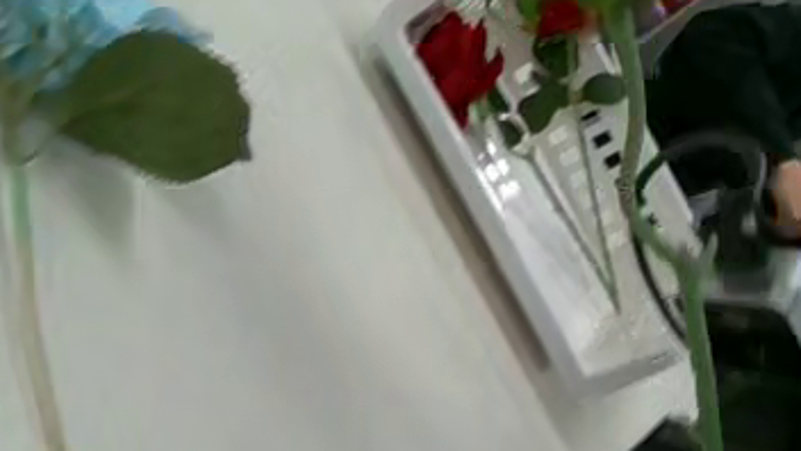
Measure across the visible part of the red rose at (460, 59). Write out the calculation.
Actual span ≈ 6.9 cm
Opposite edges: (437, 25), (484, 95)
Span in pixels = √((484 − 437)² + (95 − 25)²) = 84 px
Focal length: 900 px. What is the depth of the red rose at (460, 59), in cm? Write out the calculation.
Depth = focal length × actual span ÷ span in pixels = 900 × 6.9 ÷ 84 = 73.9 cm
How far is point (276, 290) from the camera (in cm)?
53.0
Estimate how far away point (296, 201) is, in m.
0.584
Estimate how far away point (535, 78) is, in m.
0.806
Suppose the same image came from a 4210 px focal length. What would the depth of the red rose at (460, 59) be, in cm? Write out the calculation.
Depth = focal length × actual span ÷ span in pixels = 4210 × 6.9 ÷ 84 = 345.8 cm
